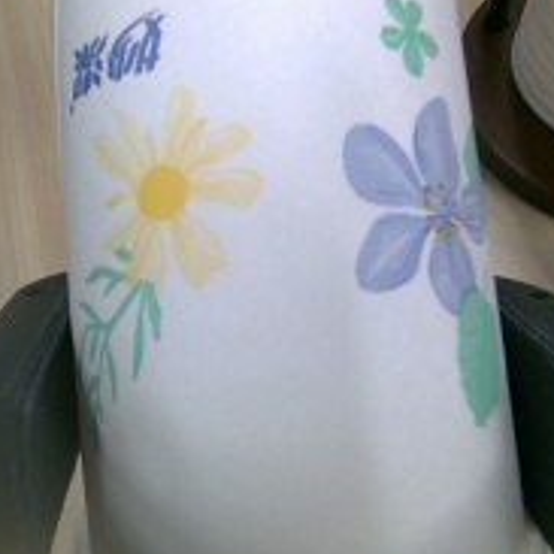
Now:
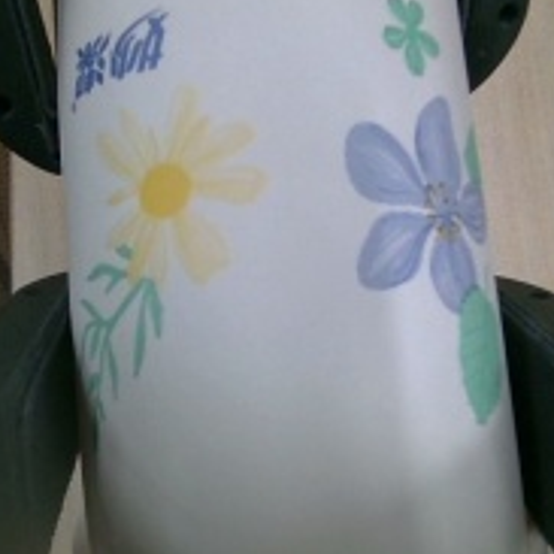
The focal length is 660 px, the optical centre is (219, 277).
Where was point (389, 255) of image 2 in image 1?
moved
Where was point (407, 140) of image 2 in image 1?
moved
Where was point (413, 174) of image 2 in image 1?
moved
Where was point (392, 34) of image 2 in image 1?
moved
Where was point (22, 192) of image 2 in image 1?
out of view
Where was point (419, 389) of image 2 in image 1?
moved
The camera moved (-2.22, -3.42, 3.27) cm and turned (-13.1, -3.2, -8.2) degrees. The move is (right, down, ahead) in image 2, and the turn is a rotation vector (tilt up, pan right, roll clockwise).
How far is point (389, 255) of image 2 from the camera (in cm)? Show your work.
Same point in image 1: it moved, so can't triangulate
Depth ≈ 5.8 cm
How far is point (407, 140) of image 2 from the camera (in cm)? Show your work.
Same point in image 1: it moved, so can't triangulate
Depth ≈ 6.0 cm
